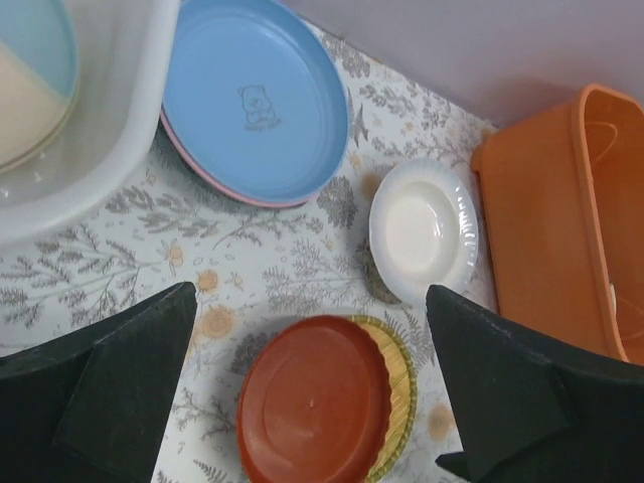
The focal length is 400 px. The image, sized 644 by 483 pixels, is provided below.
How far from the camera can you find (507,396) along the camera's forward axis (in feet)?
0.291

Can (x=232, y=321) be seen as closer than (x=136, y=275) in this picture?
No

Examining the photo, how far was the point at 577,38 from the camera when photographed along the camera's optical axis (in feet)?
1.558

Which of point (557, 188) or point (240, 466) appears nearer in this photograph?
point (240, 466)

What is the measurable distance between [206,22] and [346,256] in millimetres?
271

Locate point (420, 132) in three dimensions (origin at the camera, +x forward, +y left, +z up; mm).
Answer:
(556, -150, 159)

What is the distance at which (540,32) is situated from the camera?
1.540ft

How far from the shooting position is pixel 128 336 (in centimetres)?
9.8

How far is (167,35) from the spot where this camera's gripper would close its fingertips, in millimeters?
170

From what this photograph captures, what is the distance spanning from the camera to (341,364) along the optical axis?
39.9cm

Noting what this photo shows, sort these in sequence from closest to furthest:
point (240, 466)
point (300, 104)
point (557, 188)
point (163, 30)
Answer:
1. point (163, 30)
2. point (240, 466)
3. point (300, 104)
4. point (557, 188)

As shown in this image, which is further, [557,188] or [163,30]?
[557,188]

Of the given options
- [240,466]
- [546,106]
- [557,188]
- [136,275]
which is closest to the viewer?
[136,275]

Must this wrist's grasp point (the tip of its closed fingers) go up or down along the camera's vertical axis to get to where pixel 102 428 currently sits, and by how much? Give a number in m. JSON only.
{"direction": "down", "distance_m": 0.022}

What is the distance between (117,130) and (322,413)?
12.02 inches

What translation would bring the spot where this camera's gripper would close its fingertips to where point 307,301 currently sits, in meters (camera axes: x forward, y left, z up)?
(0.268, 0.006, -0.041)

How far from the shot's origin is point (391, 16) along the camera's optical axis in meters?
0.460

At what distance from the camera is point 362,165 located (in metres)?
0.485

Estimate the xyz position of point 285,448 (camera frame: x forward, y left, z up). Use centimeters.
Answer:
(35.4, 2.6, -18.3)

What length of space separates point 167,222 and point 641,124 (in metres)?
0.712

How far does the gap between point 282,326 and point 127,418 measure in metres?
0.302

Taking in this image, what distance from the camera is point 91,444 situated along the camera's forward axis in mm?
82

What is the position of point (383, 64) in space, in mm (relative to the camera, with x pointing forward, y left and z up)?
(530, -94, 243)

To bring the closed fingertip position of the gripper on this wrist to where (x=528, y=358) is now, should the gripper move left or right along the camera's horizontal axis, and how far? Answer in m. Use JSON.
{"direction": "right", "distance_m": 0.045}

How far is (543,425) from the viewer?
0.074 metres

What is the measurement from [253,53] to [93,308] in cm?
27.1

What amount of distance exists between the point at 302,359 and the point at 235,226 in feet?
0.465
